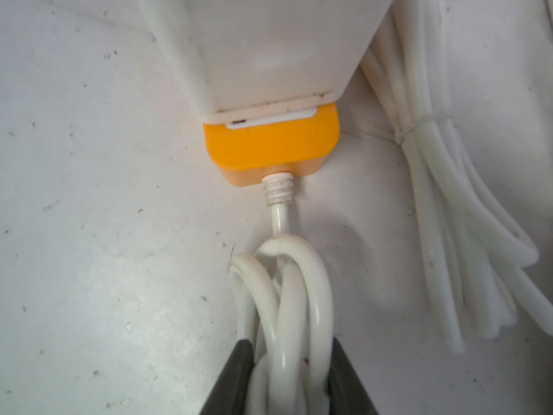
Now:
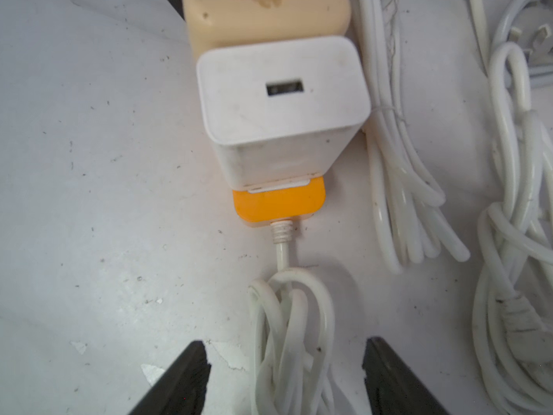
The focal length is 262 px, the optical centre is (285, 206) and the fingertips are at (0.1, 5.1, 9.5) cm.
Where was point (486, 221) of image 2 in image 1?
out of view
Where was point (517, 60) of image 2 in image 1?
out of view
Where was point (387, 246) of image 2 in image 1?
[445, 303]
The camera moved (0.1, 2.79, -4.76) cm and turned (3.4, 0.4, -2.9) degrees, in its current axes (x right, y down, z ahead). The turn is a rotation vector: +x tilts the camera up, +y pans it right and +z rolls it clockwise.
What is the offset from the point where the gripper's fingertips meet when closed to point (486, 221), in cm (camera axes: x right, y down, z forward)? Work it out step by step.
In image 1: out of view, so can't triangulate
Depth by eye ~ 16.1 cm
Right of the camera = (x - centre x) * depth / focal length = (486 - 285) * 16.1 / 262 = 12.4 cm
Down from the camera = (y - centre y) * depth / focal length = (221 - 206) * 16.1 / 262 = 0.9 cm
From the fingertips = (right, down, depth) - fingertips = (12.4, 0.9, 16.1) - (0.1, 5.1, 9.5) = (12.3, -4.2, 6.6) cm
Would closing now pinch that exact spot? no
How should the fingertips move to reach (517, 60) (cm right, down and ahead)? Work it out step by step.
In image 1: out of view, so can't triangulate
Depth by eye ~ 16.3 cm
Right of the camera ~ 14.5 cm
Down from the camera ~ -8.5 cm
From the fingertips = (right, down, depth) - fingertips = (14.5, -8.5, 16.3) - (0.1, 5.1, 9.5) = (14.4, -13.6, 6.8) cm
Would closing now pinch that exact spot? no
